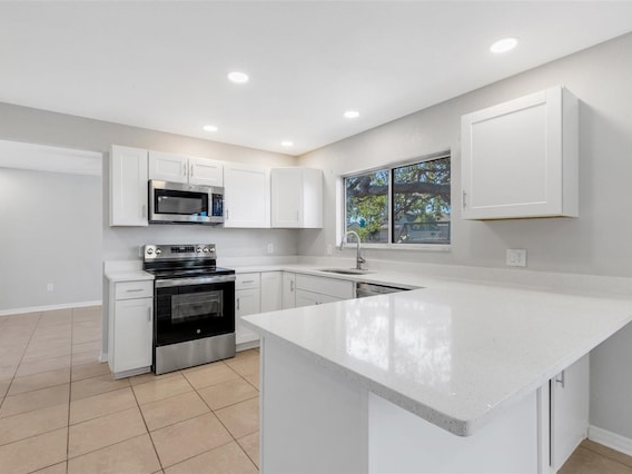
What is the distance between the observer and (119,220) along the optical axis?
3156 millimetres

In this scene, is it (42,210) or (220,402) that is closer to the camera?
(220,402)

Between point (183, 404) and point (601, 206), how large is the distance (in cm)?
300

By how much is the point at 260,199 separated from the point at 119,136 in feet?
5.12

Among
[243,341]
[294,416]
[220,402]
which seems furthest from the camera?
[243,341]

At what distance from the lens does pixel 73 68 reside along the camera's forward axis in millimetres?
2274

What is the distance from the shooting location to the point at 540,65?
2.23 m

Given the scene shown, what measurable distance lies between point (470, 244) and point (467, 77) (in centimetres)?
121

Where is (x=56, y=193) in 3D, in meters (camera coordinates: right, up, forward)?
(-4.19, 0.71, 5.46)

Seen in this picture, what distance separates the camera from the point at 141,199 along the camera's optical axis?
3268 millimetres

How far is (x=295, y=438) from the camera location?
1109mm

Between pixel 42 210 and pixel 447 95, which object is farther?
pixel 42 210

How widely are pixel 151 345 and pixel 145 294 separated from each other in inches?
18.1

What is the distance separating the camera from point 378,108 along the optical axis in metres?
2.98

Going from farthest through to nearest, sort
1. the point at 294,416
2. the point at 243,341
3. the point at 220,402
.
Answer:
the point at 243,341 → the point at 220,402 → the point at 294,416

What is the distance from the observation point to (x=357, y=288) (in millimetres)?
2841

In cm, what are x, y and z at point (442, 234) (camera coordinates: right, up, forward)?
(110, 2, 295)

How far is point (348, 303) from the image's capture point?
62.1 inches

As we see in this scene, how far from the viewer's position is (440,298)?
70.1 inches

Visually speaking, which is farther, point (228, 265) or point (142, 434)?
point (228, 265)

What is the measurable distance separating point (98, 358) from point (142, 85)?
8.61 ft

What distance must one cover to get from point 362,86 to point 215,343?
2632mm

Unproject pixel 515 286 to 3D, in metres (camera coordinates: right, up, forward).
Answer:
(1.36, -0.34, 2.30)
